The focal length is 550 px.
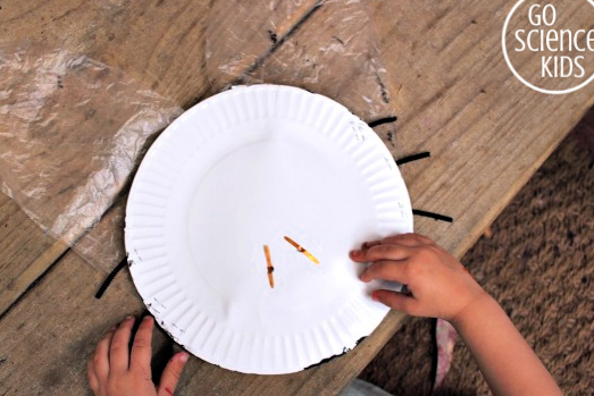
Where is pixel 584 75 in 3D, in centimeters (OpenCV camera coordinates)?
(37, -16, 71)

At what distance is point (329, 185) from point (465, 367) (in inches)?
20.2

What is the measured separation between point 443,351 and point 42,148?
71cm

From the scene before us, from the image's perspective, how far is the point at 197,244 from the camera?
62 centimetres

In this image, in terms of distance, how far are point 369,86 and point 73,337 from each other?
1.51 ft

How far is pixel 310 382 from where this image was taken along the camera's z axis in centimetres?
66

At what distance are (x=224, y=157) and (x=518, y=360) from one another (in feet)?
1.38

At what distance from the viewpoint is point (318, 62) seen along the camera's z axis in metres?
0.68

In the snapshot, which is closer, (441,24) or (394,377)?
(441,24)

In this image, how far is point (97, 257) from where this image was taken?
0.63 m

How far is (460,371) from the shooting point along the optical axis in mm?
960

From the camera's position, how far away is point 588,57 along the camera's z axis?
0.71 m

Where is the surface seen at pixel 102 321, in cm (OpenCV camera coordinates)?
(-23, 14, 64)

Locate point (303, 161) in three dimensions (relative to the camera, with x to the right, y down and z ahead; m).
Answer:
(0.01, -0.04, 0.64)

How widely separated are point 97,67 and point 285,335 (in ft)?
1.26

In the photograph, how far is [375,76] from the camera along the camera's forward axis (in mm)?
682

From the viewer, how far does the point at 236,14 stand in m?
0.67

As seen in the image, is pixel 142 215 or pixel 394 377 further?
pixel 394 377

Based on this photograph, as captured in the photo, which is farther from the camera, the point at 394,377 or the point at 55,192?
the point at 394,377

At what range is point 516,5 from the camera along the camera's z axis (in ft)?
2.32

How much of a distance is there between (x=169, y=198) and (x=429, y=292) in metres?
0.31
